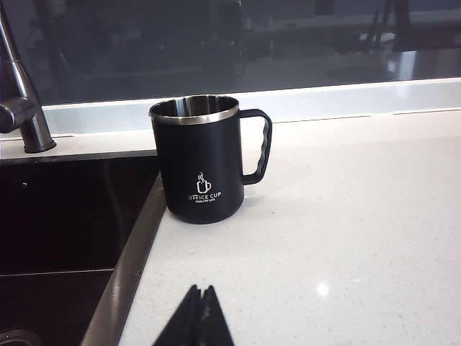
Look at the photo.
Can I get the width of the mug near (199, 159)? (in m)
0.114 metres
